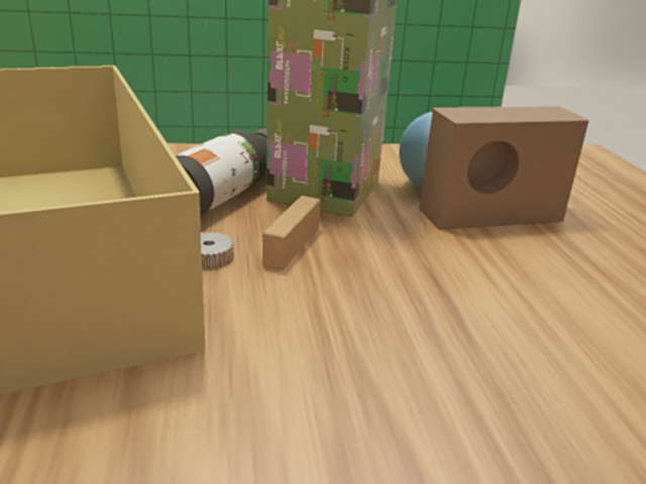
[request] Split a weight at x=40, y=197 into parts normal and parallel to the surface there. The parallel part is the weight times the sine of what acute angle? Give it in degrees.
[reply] 0 degrees
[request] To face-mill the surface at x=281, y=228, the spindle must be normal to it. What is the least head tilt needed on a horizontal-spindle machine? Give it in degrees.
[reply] 90 degrees
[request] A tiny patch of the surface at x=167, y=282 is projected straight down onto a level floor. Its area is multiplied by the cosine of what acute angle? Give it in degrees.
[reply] 90 degrees
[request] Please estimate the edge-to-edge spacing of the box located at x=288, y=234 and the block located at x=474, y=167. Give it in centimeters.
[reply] 8.8 cm
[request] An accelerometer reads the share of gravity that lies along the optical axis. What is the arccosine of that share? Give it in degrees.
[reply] 63 degrees
